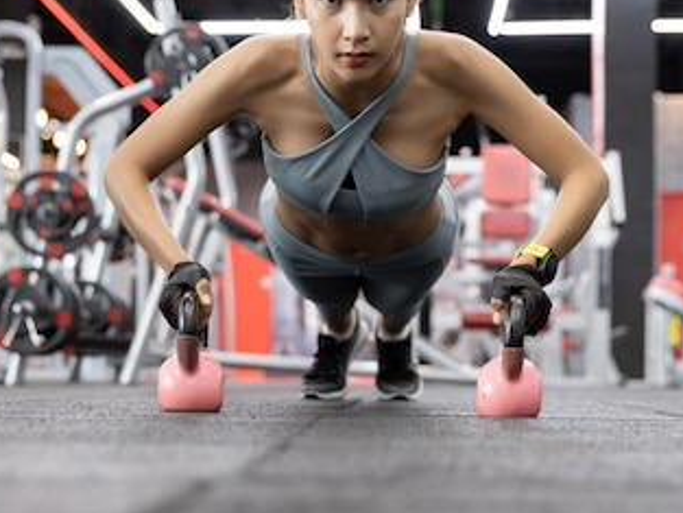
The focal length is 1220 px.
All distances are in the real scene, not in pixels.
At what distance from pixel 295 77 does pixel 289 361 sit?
112 inches

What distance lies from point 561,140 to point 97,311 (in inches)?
97.8

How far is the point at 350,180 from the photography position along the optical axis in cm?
189

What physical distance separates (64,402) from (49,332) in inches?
66.3

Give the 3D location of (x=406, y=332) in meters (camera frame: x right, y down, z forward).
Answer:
(0.14, 0.16, 2.53)

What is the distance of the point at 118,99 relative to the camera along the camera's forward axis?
3.80 metres

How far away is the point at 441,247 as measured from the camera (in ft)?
7.24

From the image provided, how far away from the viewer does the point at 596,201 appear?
1757mm

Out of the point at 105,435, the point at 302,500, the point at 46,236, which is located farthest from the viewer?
the point at 46,236

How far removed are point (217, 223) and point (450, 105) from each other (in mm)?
2698

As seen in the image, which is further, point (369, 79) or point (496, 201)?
point (496, 201)

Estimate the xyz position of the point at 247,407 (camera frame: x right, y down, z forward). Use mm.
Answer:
(-156, 250, 2018)

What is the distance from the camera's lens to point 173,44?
3829mm

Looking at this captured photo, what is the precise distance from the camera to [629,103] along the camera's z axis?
698 cm

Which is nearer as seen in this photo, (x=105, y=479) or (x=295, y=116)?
(x=105, y=479)

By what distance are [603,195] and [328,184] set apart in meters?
0.42

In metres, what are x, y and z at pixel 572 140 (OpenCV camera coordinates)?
(0.34, -0.17, 1.80)

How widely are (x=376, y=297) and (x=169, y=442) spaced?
1.25 metres

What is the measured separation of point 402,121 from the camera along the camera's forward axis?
73.3 inches

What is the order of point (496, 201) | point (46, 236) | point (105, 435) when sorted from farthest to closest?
point (496, 201) > point (46, 236) > point (105, 435)

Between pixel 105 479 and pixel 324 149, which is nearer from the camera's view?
pixel 105 479

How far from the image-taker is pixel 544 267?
1.63 m

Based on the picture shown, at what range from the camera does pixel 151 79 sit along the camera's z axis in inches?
149
